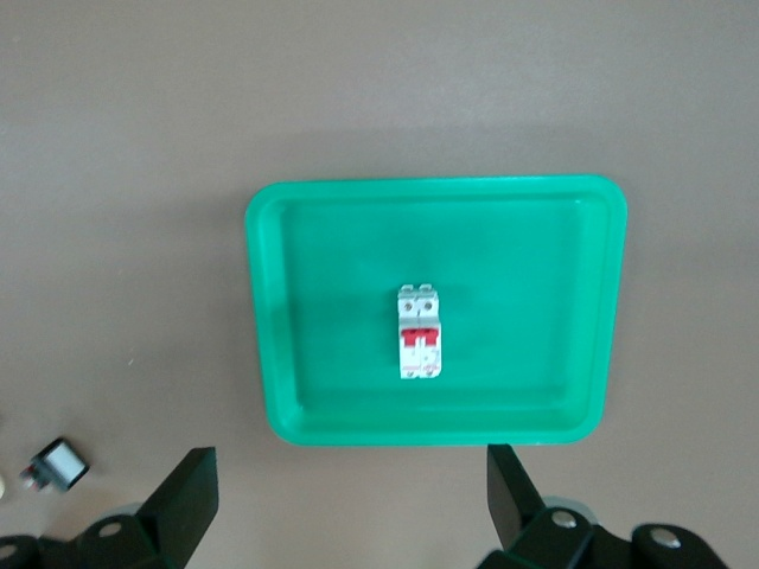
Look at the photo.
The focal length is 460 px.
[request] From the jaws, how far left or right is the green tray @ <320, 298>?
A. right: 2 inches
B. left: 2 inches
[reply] B
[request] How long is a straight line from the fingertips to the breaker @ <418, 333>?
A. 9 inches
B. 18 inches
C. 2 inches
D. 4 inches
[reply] A
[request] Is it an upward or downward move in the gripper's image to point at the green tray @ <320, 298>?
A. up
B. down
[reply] A
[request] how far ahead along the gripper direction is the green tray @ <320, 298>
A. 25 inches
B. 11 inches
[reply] B
